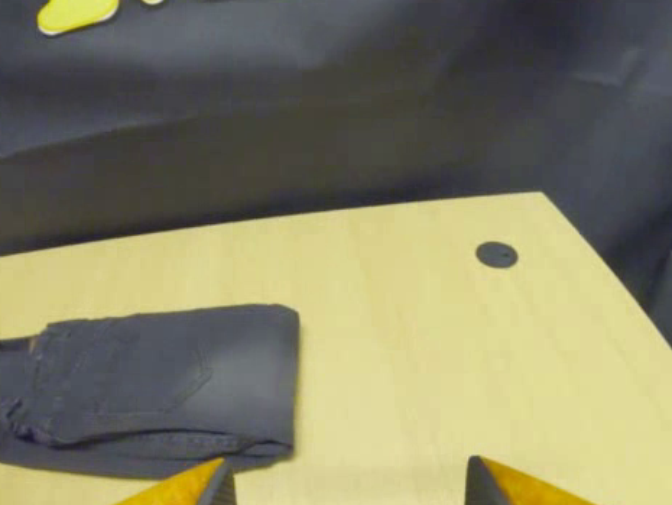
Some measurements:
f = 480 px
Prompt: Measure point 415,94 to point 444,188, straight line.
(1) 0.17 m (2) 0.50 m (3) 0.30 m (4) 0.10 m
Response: 1

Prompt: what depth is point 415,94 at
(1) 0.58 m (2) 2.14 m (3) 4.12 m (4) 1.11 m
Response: 1

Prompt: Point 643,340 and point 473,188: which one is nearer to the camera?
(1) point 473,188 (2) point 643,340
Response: 2

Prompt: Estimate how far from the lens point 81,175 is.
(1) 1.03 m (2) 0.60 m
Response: 2

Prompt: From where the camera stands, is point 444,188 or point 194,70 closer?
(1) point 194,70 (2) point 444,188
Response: 1

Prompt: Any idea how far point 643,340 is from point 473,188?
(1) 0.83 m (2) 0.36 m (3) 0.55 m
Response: 2

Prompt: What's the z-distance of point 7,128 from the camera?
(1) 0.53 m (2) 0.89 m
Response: 1

